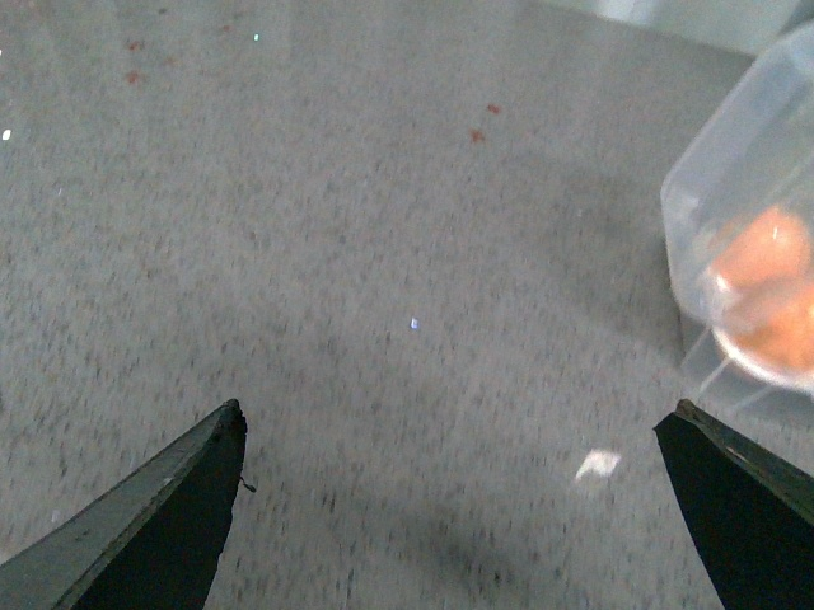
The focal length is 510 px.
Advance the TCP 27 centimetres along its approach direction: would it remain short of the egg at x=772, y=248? No
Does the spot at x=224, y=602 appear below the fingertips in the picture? Yes
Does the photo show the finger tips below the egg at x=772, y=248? Yes
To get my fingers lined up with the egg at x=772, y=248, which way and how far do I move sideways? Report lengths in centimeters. right by 15.6
